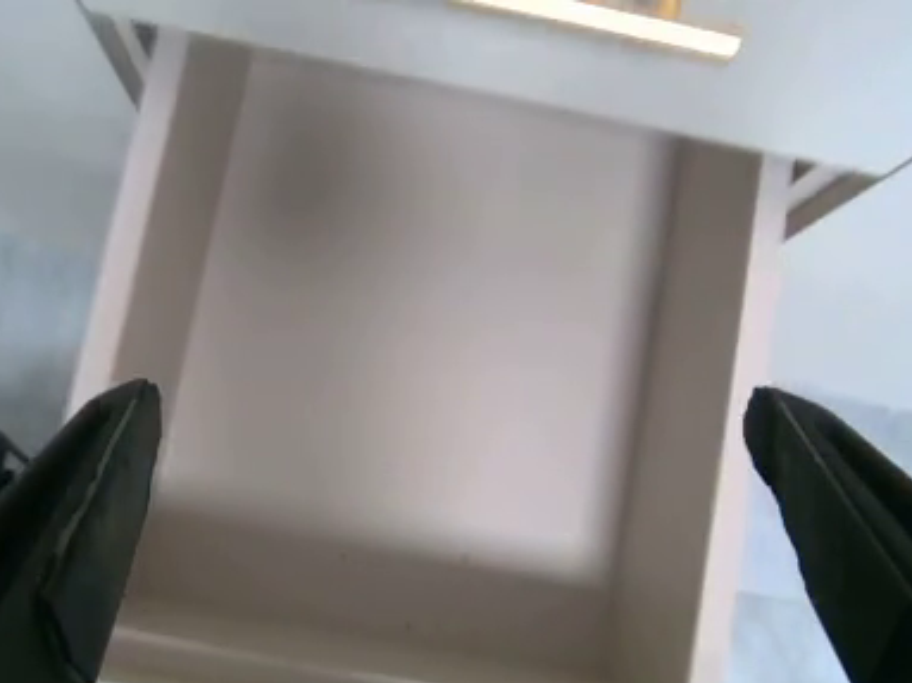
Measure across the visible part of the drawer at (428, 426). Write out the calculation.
True span ≈ 35.4 cm
Opposite edges: (80, 366), (744, 481)
Apparent span = √((744 - 80)² + (481 - 366)²) = 674 px
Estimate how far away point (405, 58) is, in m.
0.320
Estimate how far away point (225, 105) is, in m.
0.498
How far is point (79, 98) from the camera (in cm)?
40.6
